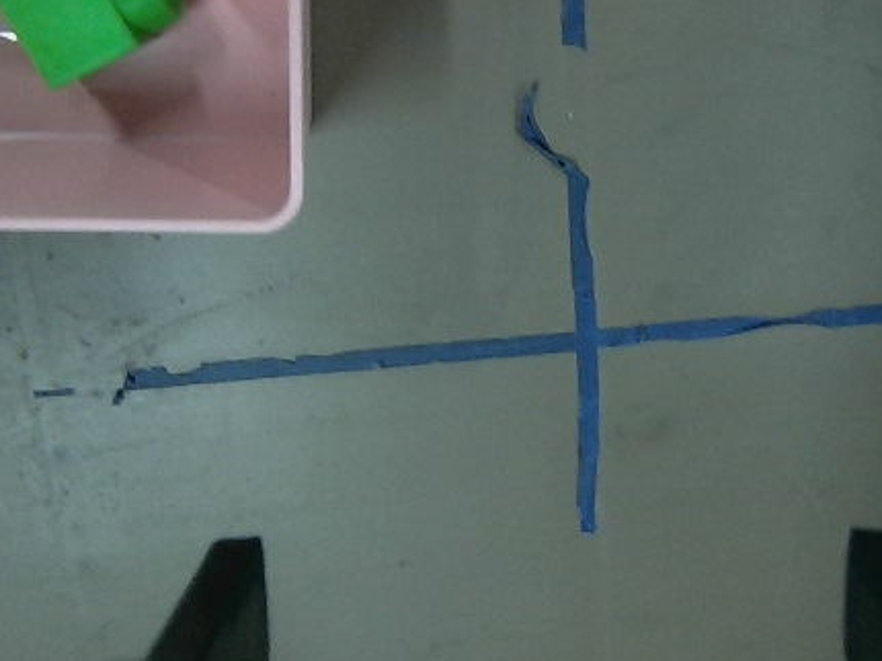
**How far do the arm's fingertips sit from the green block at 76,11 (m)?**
0.282 metres

